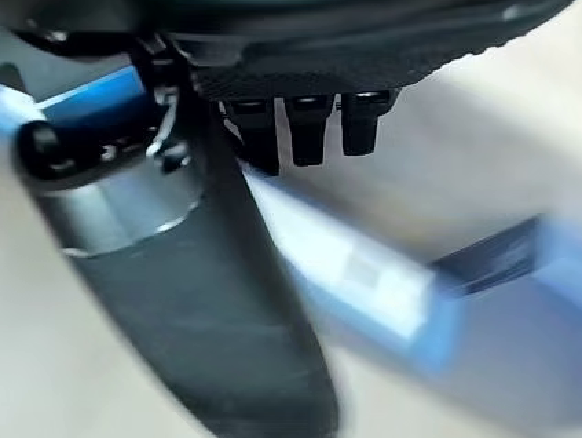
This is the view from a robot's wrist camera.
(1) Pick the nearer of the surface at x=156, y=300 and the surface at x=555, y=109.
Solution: surface at x=156, y=300
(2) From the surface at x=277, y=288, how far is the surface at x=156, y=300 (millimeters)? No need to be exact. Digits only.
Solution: 20
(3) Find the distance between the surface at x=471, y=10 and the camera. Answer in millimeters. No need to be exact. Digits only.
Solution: 51
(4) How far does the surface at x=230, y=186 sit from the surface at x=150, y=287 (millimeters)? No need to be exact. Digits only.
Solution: 20
